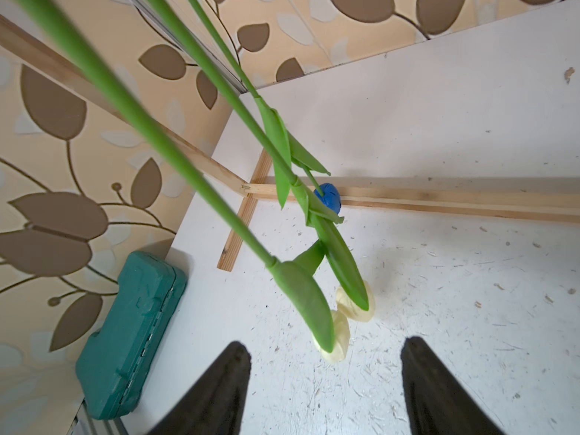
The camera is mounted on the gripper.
- Distance of the spot at pixel (534, 405) from the lens?
a: 17 cm b: 8 cm
- a
- Depth order question: does the spot at pixel (502, 111) come after the spot at pixel (441, 23) going away from the camera?
a: Yes b: No
- b
- Estimate the distance from the camera to the spot at pixel (142, 311).
a: 426 cm b: 49 cm c: 100 cm d: 207 cm
- b
- Depth reading at the spot at pixel (47, 236)?
a: 16 cm b: 52 cm c: 28 cm
- b
- How much distance separates the camera from the spot at pixel (489, 321)?
a: 10 cm b: 43 cm c: 92 cm d: 20 cm
- d
- Depth of the spot at pixel (523, 294) from the viewer?
a: 28 cm b: 19 cm
- b
